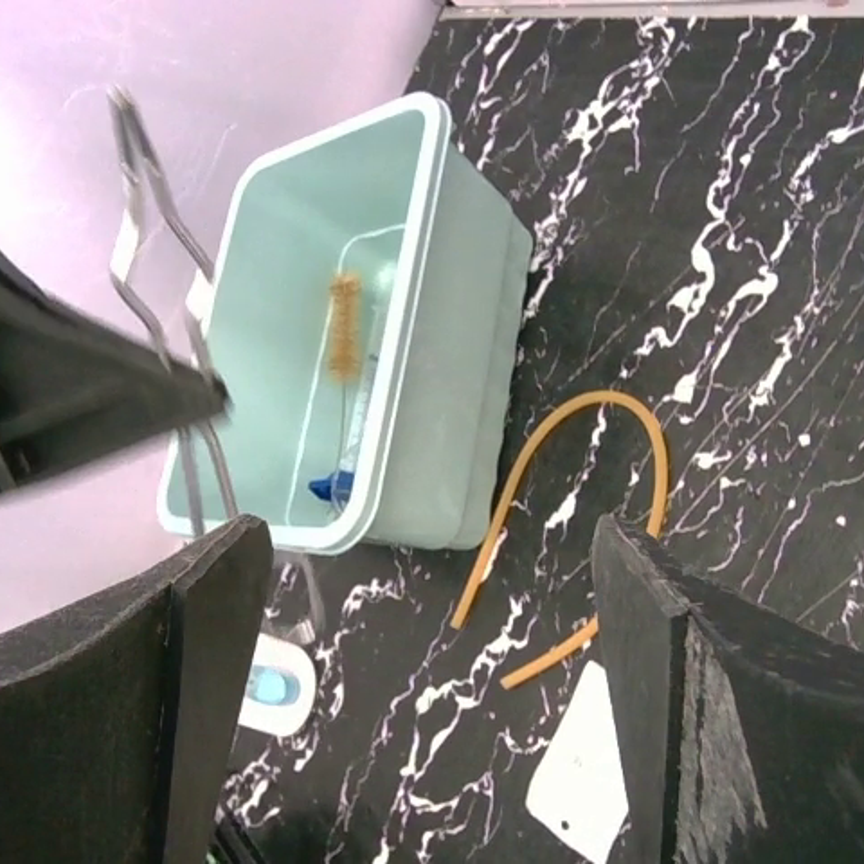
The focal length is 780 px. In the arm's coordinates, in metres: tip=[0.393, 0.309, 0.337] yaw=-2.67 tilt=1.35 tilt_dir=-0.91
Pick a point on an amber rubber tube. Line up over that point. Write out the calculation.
Amber rubber tube: at (607, 396)
Where the gripper would land: (860, 678)
Gap right in the image ≈ -0.117 m
Gap up in the image ≈ 0.186 m
Image right, in the arm's axes = (cos(yaw), sin(yaw)) = (cos(-2.67), sin(-2.67)) = (-0.891, -0.454)
Image up, in the arm's axes = (-sin(yaw), cos(yaw)) = (0.454, -0.891)
Move = gap right · image right + gap up · image up = -0.117 · (-0.891, -0.454) + 0.186 · (0.454, -0.891) = (0.189, -0.113) m
Goal = tip + move = (0.393, 0.309) + (0.189, -0.113) = (0.582, 0.196) m
Length of the move = √(0.189² + (-0.113)²) = 0.220 m
Already lined up (within 0.02 m)? 0.220 ≥ 0.02, so no
